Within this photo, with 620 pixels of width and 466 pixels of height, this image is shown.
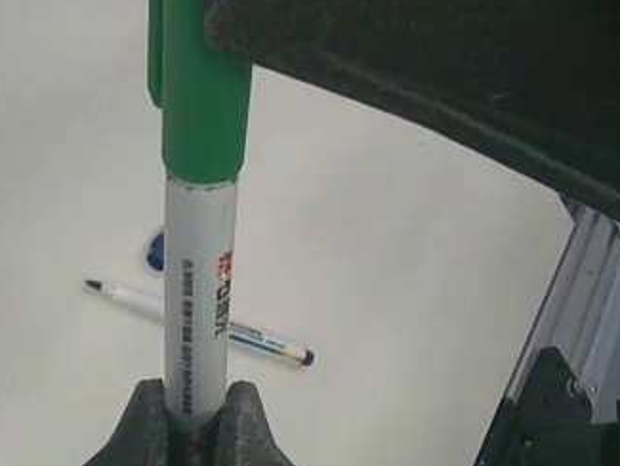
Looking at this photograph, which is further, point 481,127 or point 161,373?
point 161,373

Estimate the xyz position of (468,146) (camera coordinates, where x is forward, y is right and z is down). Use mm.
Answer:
(93, 19, -10)

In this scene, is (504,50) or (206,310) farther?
(206,310)

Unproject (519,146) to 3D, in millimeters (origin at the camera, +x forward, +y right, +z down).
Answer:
(93, 25, -10)

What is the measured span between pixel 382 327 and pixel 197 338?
349mm

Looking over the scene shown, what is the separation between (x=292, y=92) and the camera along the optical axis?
450 millimetres

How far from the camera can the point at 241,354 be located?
0.372 meters

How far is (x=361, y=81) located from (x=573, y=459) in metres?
0.450

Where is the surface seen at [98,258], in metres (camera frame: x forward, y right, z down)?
(0.325, -0.095, 0.012)

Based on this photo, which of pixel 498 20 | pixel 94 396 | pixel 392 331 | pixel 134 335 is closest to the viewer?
pixel 498 20

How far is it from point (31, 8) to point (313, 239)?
0.193 meters

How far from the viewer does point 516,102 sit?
9.2cm

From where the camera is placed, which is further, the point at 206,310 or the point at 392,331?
the point at 392,331

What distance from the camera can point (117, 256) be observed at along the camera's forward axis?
0.333 metres

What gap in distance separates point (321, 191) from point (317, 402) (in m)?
0.124

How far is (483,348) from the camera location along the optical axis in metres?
0.531

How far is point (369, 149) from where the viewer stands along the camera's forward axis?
0.491 metres

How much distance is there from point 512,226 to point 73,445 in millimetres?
409

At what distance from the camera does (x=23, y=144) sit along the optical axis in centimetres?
31.4

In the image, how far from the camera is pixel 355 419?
419 mm

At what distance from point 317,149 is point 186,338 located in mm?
346

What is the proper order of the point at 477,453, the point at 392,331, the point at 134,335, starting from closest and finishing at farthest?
the point at 134,335 → the point at 392,331 → the point at 477,453

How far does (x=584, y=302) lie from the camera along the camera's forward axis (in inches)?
25.55
